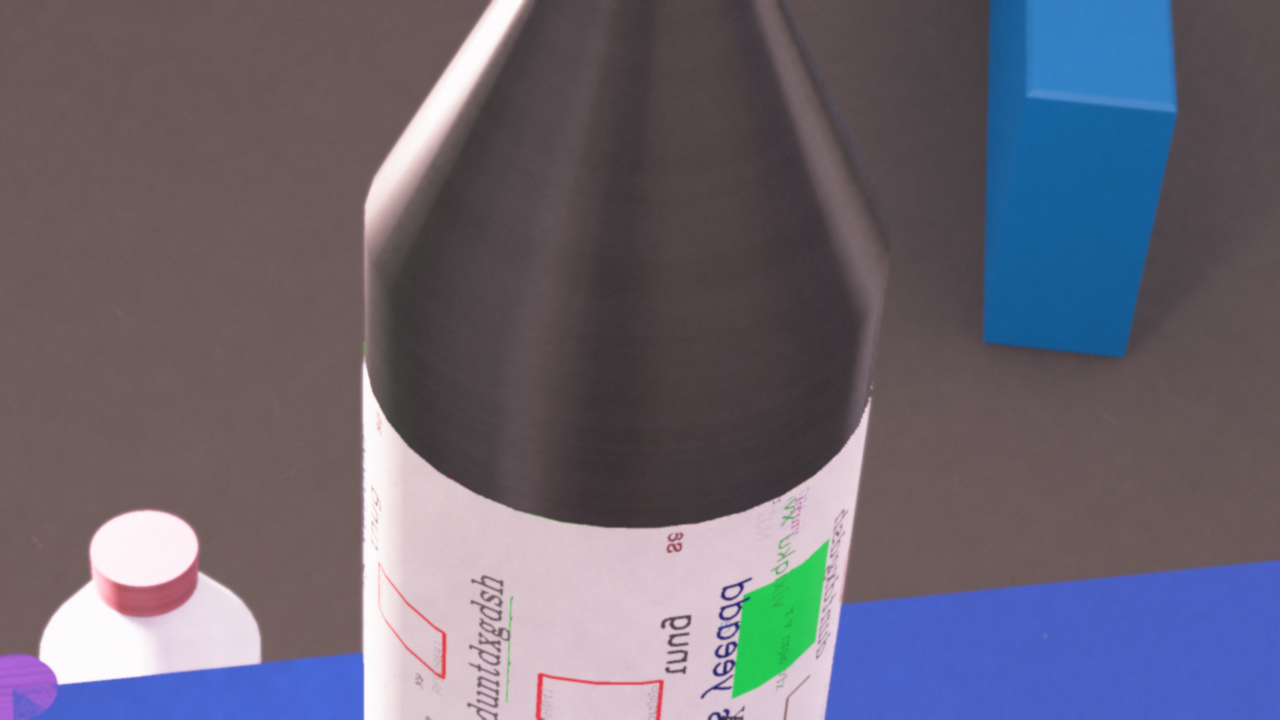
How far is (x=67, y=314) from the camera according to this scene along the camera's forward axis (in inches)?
83.91

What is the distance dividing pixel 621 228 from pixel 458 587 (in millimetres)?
62

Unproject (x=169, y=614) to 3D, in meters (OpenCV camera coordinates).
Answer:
(-0.135, 0.073, 0.875)

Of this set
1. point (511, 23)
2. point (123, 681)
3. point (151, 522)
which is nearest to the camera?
point (511, 23)

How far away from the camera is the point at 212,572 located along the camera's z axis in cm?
195.1

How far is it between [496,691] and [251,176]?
1877 millimetres

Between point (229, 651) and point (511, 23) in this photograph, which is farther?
point (229, 651)

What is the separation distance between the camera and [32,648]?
189.3cm

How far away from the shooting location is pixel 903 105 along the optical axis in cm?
237.4

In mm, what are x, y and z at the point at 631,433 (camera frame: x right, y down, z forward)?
(-1, 9, 376)

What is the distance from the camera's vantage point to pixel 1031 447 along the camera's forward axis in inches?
82.11

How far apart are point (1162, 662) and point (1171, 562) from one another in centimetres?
147.6

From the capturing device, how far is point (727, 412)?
37.7cm

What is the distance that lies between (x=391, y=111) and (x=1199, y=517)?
2.294 feet

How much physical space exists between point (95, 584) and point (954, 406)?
4.248 ft

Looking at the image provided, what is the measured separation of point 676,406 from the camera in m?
0.374

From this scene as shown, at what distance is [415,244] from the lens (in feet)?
1.251

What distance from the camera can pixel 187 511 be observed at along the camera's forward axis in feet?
6.533

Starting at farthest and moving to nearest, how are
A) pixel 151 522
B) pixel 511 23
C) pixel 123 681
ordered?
pixel 151 522, pixel 123 681, pixel 511 23

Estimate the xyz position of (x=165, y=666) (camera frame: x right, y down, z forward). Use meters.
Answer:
(-0.136, 0.088, 0.875)

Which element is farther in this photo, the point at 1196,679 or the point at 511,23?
the point at 1196,679

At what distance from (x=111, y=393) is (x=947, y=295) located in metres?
0.600

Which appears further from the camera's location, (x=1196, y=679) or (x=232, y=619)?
(x=232, y=619)
